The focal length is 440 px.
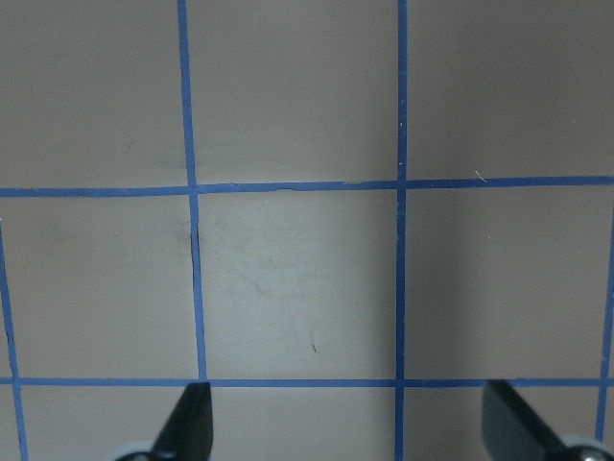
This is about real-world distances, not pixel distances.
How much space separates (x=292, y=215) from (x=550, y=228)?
29.3 cm

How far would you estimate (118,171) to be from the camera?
1.692 ft

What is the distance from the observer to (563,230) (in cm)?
50.2

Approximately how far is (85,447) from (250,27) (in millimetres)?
554

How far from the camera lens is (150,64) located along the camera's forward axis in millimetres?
497

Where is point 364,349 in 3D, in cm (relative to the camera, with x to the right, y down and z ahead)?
(6.3, 14.3, 53.3)

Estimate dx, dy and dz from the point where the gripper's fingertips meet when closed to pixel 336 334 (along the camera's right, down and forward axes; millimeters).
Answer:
(18, 67, 371)

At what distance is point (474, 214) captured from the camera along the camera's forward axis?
1.654ft

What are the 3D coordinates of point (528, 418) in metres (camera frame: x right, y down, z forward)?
(0.058, 0.051, 0.119)

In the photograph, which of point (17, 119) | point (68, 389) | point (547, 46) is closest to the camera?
point (547, 46)

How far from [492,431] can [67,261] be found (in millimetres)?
529

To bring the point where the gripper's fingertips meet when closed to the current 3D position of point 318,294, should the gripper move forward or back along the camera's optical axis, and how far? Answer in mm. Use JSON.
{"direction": "forward", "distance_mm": 365}

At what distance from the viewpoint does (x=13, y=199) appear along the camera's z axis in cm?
52.6

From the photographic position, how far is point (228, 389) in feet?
1.796

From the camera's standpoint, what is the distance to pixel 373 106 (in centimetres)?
49.2

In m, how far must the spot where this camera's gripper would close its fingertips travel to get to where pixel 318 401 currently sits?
0.414

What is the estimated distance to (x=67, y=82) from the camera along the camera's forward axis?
50.4 cm

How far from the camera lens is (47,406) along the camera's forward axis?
0.562 meters

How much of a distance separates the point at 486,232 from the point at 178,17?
42.0cm

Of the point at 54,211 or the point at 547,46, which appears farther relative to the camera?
the point at 54,211

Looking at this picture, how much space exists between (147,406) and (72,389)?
0.319 ft

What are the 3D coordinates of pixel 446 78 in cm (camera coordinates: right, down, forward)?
(14.8, -16.5, 48.4)

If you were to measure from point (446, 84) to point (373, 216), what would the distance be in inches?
6.50

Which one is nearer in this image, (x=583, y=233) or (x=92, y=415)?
(x=583, y=233)

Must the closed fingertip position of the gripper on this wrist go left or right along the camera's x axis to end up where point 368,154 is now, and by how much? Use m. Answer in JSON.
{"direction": "right", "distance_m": 0.053}

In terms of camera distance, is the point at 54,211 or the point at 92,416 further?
the point at 92,416

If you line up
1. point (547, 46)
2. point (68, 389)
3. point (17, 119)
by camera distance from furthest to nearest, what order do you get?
point (68, 389), point (17, 119), point (547, 46)
